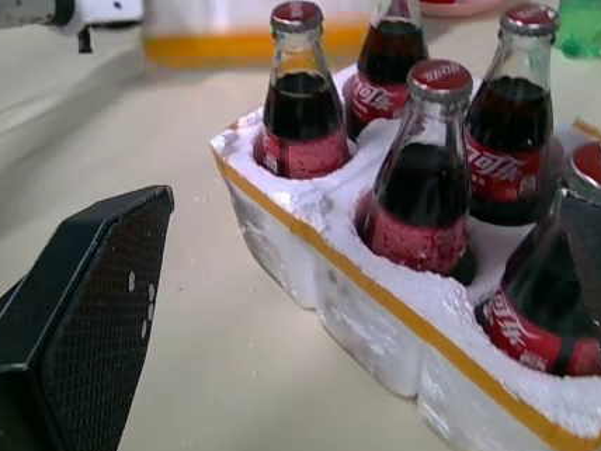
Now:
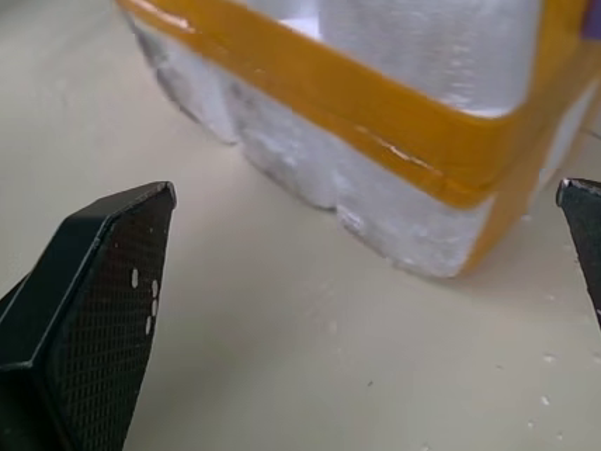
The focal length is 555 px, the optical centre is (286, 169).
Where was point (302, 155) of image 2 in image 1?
[391, 349]
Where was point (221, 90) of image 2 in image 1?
[313, 270]
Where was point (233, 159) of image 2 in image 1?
[311, 326]
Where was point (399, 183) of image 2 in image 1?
[500, 412]
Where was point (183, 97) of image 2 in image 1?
[269, 261]
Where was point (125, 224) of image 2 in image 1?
on the gripper
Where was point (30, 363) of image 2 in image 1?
on the gripper
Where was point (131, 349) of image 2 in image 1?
on the gripper
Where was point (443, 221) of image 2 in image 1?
out of view
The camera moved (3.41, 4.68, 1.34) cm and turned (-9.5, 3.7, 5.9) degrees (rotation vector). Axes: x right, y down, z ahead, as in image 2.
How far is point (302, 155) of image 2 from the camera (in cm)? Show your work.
Match in image 1: (391, 349)
Lens distortion: small
Without the rotation = (391, 349) rotated by (9.5, -3.7, -5.9) degrees = (364, 241)
Shift in y = 241 - 155 = 86 px
Pixels from centre = 241 - 169 = 72 px
Depth = (focal length * move down - pixels from centre * move ahead) / shift = (555 * 4.68 - 72 * 1.34) / 86 = (2597.4 - 96.48) / 86 = 2500.92 / 86 = 29.1 cm
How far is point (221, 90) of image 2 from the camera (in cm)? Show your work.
Match in image 1: (313, 270)
Lens distortion: small
Without the rotation = (313, 270) rotated by (9.5, -3.7, -5.9) degrees = (282, 176)
Shift in y = 176 - 90 = 86 px
Pixels from centre = 176 - 169 = 7 px
Depth = (focal length * move down - pixels from centre * move ahead) / shift = (555 * 4.68 - 7 * 1.34) / 86 = (2597.4 - 9.38) / 86 = 2588.02 / 86 = 30.1 cm
